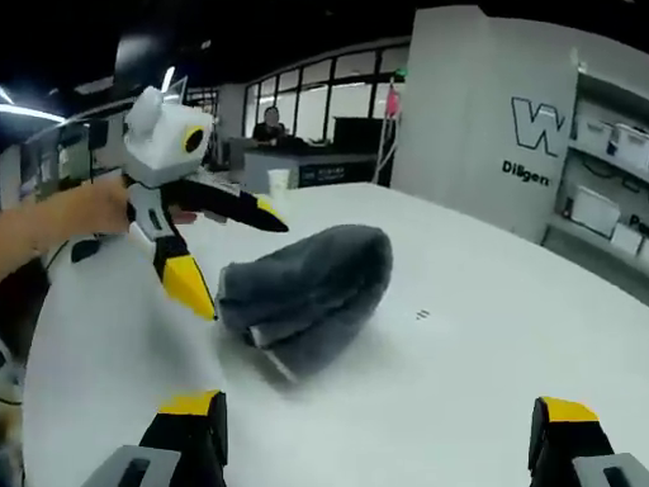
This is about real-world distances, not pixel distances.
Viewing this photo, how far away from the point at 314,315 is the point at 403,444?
141 millimetres

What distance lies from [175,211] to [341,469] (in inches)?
11.13

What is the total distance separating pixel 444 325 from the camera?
0.312 meters

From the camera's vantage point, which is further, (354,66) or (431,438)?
(354,66)

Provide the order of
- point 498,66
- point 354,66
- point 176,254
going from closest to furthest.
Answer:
1. point 176,254
2. point 498,66
3. point 354,66

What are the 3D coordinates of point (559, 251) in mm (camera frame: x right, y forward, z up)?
(1911, 1580, 0)

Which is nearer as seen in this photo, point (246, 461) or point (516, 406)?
point (246, 461)

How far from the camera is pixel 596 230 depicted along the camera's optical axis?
1147 millimetres

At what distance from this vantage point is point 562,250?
155.8 centimetres

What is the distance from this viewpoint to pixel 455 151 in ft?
7.375

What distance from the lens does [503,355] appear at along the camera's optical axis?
253 mm

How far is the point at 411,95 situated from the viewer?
236.0 centimetres

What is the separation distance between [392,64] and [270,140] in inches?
78.25

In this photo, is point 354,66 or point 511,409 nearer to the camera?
point 511,409

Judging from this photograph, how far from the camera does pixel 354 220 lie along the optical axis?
0.669m

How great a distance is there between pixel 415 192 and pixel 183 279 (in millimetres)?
2755

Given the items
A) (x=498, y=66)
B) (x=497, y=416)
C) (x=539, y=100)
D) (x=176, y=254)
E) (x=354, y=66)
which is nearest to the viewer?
(x=176, y=254)

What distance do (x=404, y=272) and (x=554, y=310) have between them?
29.2 cm

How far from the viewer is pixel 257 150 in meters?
2.655

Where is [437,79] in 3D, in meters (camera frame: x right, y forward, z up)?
(1.024, 2.138, 1.689)

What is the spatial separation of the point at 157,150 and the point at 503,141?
2.584m

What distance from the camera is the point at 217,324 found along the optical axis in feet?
0.999

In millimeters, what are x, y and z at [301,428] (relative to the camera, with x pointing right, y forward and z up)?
(-26, 188, -154)
